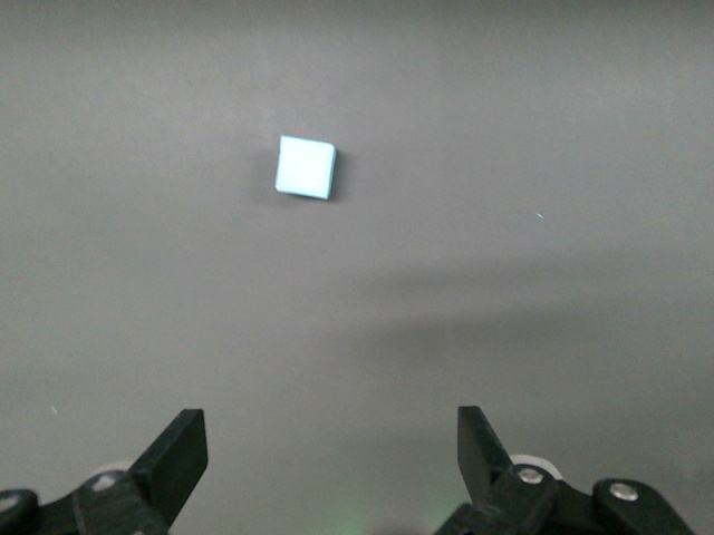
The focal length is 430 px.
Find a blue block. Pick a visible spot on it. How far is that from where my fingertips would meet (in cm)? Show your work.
Where the fingertips would meet: at (333, 435), depth ≈ 16.4 cm
Blue block: at (306, 161), depth ≈ 47.2 cm
Forward = object depth − fingertip depth = 47.2 − 16.4 = 30.8 cm
Right of the fingertips ≈ -4.9 cm
Down from the fingertips ≈ -18.4 cm
Distance = √(forward² + right² + down²) = √(30.8² + (-4.9)² + (-18.4)²) = 36.2 cm
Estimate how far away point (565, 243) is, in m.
0.566
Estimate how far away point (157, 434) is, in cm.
61.1
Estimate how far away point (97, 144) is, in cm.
52.3
